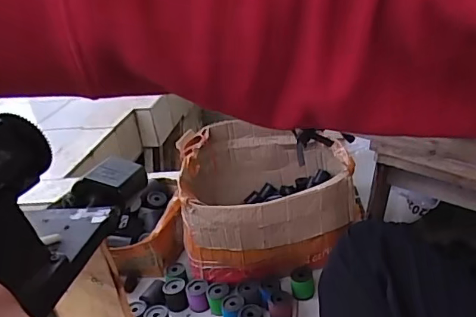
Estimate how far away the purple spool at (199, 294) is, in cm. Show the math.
Endpoints: (196, 279), (198, 313)
Physical span ≈ 6.7 cm
Span in the image = √((198 - 196)² + (313 - 279)²) = 34 px
Focal length ≈ 450 px
Distance = focal length · physical span / span in the image = 450 · 6.7 / 34 = 88.7 cm
